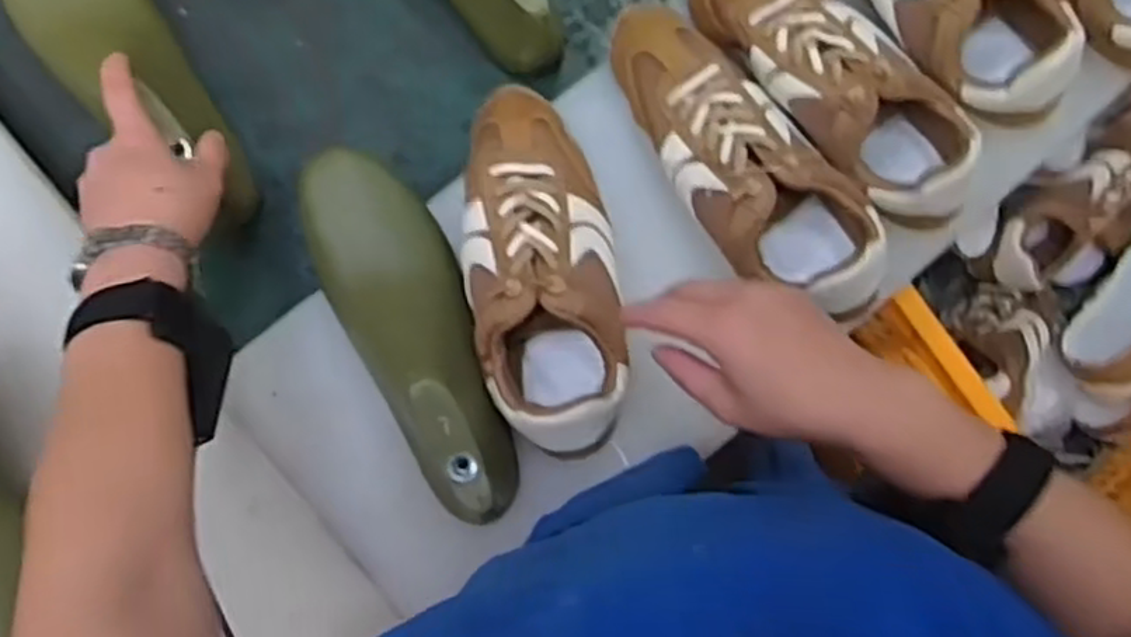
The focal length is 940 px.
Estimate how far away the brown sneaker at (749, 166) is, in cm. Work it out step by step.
Edges: (611, 42), (874, 302)
Physical span across the line of sight: about 23.5 cm
Apparent span = sqrt((874 - 611)^2 + (302 - 42)^2) = 370 px
Depth = focal length * physical span / apparent span = 940 * 23.5 / 370 = 59.7 cm
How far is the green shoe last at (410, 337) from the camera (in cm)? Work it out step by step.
Edges: (326, 149), (507, 509)
Physical span across the line of sight: about 24.1 cm
Apparent span = sqrt((507 - 326)^2 + (509 - 149)^2) = 403 px
Depth = focal length * physical span / apparent span = 940 * 24.1 / 403 = 56.2 cm
